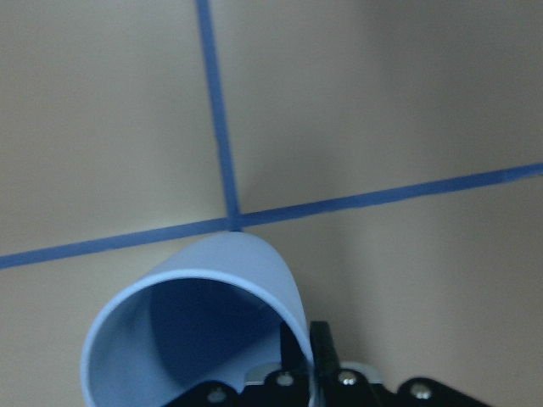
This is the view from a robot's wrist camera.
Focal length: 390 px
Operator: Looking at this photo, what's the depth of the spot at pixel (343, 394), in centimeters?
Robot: Roughly 10.6 centimeters
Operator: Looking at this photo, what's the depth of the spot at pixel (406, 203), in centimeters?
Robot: Roughly 26.6 centimeters
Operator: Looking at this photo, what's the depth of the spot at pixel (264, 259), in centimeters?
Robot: Roughly 17.7 centimeters
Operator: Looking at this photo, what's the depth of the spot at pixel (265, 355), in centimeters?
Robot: Roughly 19.5 centimeters
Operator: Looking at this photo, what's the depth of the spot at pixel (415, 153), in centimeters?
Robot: Roughly 26.2 centimeters
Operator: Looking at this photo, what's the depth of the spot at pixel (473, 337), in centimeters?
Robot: Roughly 27.6 centimeters
